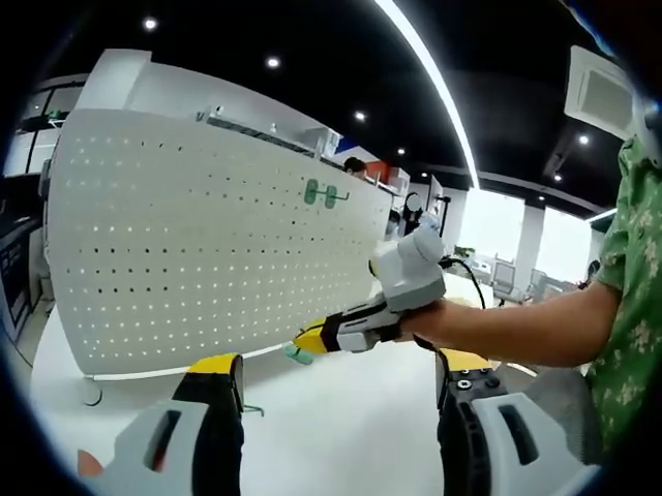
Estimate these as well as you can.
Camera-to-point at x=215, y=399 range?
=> 6.2 cm.
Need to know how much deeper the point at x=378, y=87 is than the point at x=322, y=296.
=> 184.2 cm.
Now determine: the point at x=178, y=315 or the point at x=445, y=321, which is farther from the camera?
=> The point at x=178, y=315.
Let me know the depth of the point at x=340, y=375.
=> 36.9 cm.
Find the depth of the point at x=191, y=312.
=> 26.1 cm.
